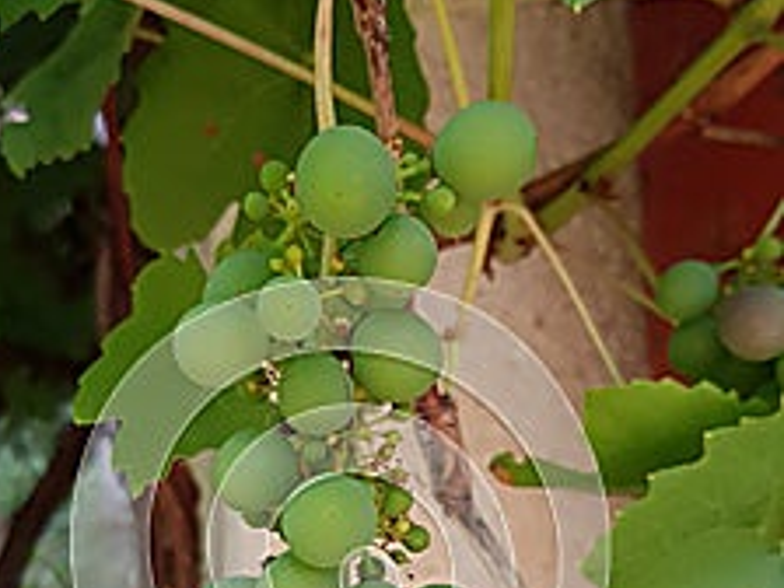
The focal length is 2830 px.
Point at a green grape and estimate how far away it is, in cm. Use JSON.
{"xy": [344, 183], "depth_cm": 34.7}
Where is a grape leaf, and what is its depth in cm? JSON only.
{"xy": [232, 82], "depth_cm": 49.0}
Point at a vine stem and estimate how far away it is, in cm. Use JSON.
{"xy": [166, 15], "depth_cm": 44.9}
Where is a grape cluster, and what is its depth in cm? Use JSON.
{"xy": [341, 474], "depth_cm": 35.3}
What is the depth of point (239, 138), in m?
0.488
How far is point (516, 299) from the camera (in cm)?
53.3
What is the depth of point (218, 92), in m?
0.490
